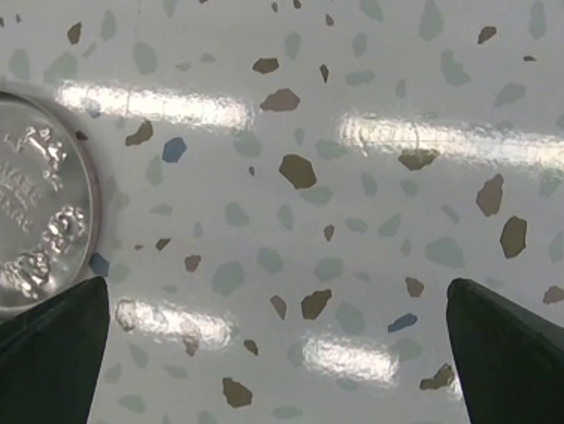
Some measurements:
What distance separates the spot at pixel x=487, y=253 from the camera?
29.0 centimeters.
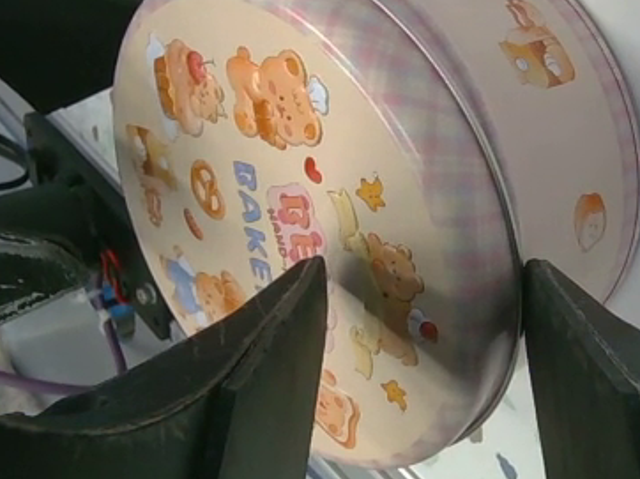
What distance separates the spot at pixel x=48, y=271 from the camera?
16.0 centimeters.
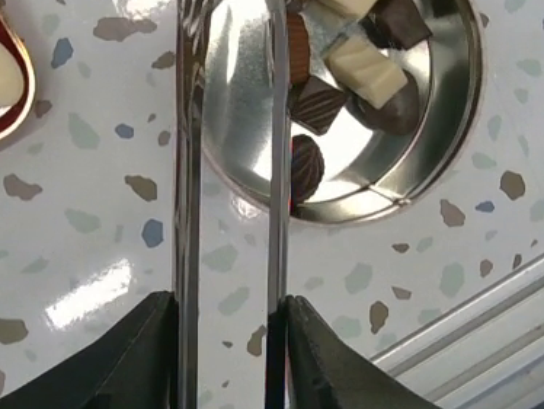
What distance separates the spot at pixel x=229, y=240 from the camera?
31.6 centimeters.
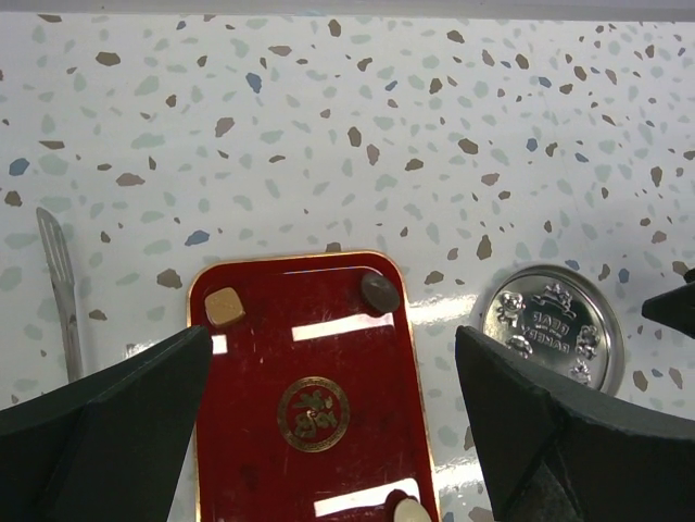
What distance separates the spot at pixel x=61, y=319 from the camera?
30.5 centimeters.
